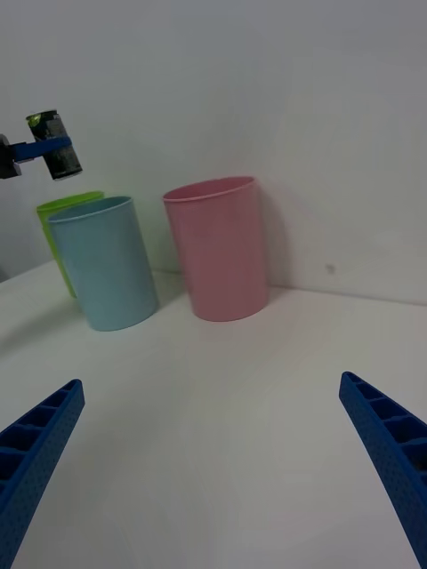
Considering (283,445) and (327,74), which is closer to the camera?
(283,445)

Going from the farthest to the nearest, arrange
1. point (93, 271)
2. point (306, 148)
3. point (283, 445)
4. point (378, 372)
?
point (93, 271) → point (306, 148) → point (378, 372) → point (283, 445)

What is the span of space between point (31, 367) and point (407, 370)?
562 mm

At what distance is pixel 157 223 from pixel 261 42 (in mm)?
424

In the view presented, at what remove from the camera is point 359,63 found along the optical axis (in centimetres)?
42.1

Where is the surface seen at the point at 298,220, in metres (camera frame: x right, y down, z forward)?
(0.146, -0.109, 0.576)

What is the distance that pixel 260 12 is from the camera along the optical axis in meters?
0.459

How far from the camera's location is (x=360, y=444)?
0.340 meters

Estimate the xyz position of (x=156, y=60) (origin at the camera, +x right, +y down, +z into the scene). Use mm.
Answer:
(-91, -384, 586)

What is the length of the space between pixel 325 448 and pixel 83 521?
24.7 centimetres

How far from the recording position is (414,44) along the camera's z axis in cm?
38.2

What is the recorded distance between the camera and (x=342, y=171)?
498mm

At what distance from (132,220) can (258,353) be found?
1.023ft

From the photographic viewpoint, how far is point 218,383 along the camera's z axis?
46.1 centimetres

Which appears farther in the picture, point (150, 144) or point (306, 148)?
point (150, 144)

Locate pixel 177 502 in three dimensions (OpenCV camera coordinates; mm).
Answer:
(-31, 206, 331)

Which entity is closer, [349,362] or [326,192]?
[349,362]

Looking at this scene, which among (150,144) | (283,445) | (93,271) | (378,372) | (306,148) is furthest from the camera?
(150,144)

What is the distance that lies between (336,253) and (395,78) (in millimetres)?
248

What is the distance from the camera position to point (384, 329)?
1.593ft

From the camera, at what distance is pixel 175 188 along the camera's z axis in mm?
700

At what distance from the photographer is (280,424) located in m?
0.383

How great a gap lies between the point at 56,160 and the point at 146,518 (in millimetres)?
468
